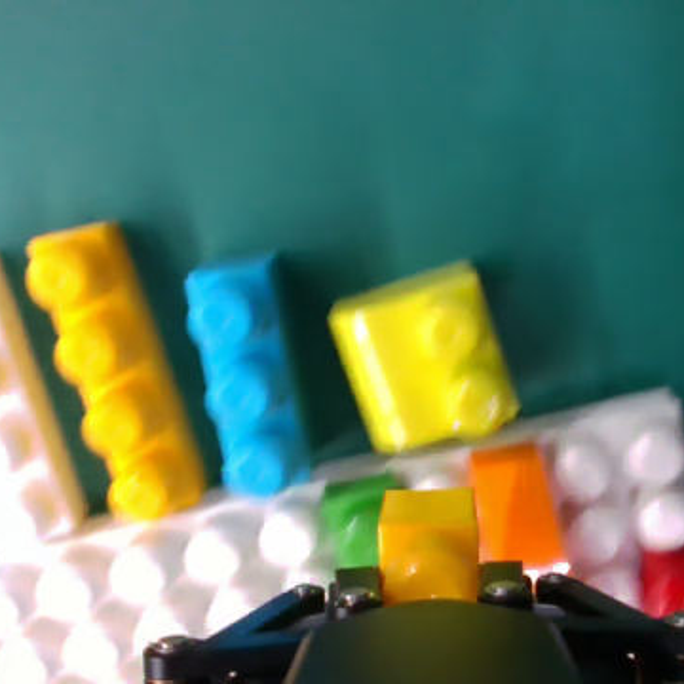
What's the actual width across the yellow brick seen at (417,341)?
~65 millimeters.

